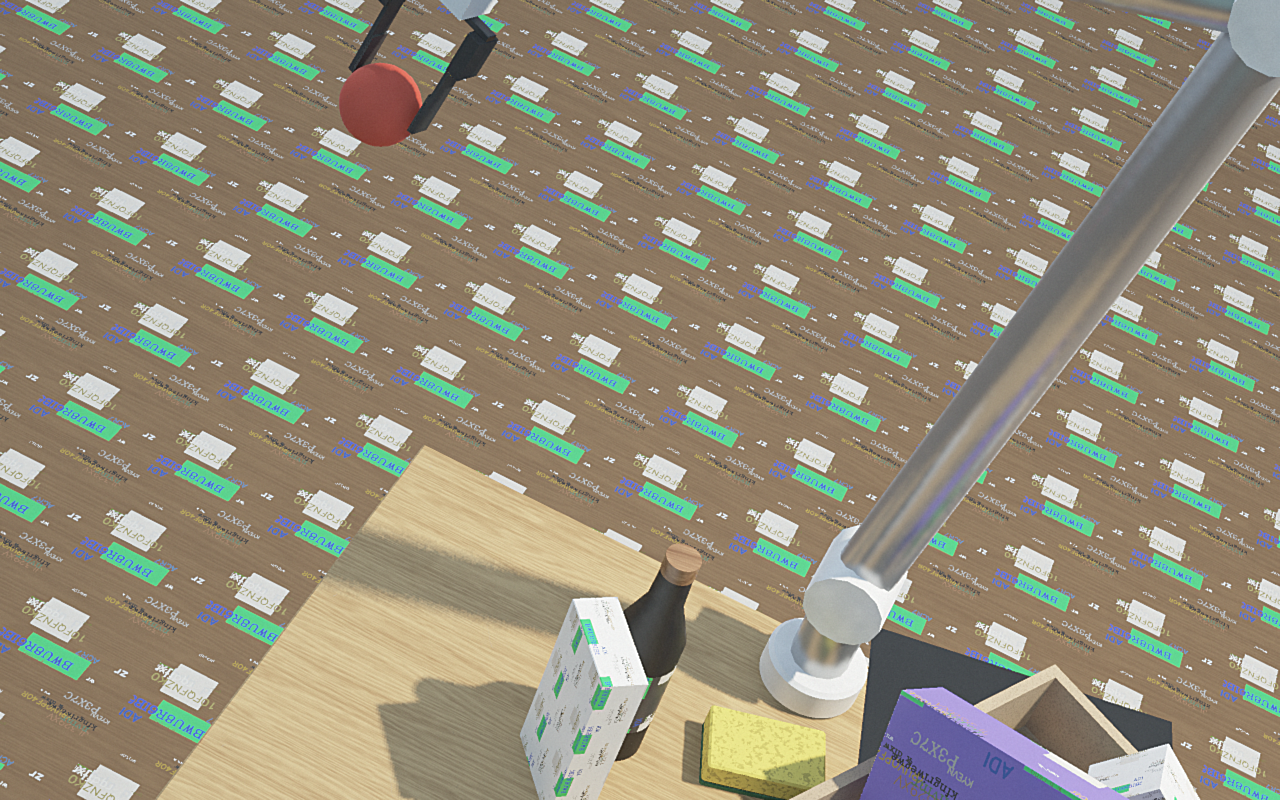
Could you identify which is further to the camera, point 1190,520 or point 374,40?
point 1190,520

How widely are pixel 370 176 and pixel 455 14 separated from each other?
6.947ft

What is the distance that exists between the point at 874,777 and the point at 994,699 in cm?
19.0

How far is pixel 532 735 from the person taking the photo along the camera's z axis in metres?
1.824

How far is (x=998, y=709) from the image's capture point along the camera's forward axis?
1.935 m

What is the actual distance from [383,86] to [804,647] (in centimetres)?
61.8

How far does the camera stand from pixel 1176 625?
3555 millimetres

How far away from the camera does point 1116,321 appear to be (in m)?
4.129

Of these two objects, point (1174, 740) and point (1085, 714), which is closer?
point (1085, 714)

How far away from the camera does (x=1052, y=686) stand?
6.502ft

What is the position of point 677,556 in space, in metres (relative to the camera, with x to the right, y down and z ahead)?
(0.030, 0.125, 1.730)

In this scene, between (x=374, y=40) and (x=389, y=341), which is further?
(x=389, y=341)

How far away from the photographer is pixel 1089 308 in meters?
1.629

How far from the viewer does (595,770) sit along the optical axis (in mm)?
1761

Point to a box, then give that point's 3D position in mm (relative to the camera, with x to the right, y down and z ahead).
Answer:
(583, 702), at (-45, 239, 1716)

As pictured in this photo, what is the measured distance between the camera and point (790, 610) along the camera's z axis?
3.334 meters

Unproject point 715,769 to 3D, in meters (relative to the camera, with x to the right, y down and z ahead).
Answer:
(0.064, 0.316, 1.853)

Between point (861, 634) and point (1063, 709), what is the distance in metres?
0.231
